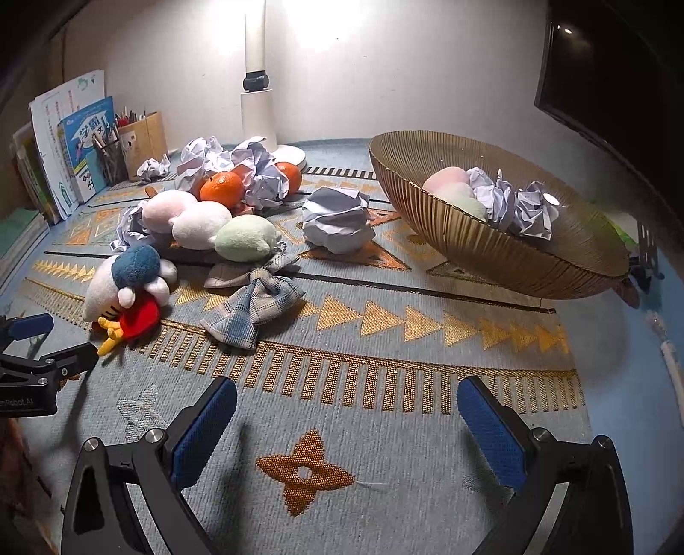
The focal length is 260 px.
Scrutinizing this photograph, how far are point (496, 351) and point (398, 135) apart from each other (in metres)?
0.238

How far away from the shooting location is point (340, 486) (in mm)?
100

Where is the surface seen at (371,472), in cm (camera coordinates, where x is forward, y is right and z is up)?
(10.5, 1.2, -8.0)

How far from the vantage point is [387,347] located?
0.499 ft

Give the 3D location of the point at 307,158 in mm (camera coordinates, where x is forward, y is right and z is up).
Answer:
(354, -57, 219)

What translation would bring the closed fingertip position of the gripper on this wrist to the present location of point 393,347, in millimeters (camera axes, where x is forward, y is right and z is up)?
(23, 27, 10)

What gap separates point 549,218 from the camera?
21.1 centimetres

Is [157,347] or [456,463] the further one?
[157,347]

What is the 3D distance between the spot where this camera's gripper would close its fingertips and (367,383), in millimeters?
15

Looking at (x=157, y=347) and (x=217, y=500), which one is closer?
(x=217, y=500)

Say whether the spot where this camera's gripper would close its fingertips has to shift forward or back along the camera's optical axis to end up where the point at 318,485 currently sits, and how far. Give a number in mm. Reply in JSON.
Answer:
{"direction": "back", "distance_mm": 29}

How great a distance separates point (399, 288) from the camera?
184 millimetres

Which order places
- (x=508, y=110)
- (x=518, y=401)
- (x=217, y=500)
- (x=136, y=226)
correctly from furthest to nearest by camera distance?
1. (x=508, y=110)
2. (x=136, y=226)
3. (x=518, y=401)
4. (x=217, y=500)

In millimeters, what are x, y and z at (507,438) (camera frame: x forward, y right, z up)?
(64, 52, -43)

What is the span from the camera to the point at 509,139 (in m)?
0.303

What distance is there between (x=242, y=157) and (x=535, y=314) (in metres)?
0.296

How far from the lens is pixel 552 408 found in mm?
122

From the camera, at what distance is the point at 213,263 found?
193 mm

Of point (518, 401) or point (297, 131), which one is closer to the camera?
point (518, 401)

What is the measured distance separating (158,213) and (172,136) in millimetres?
403

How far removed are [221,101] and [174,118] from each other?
118 millimetres

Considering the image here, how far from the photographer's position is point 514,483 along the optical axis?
5.4cm

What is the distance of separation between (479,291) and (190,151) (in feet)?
1.118

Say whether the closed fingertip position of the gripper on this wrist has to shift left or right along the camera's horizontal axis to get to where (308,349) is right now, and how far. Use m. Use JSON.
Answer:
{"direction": "left", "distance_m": 0.022}

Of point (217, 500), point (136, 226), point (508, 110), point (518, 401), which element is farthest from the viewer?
point (508, 110)

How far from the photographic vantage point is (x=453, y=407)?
0.127 metres

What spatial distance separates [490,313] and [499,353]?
3.5 cm
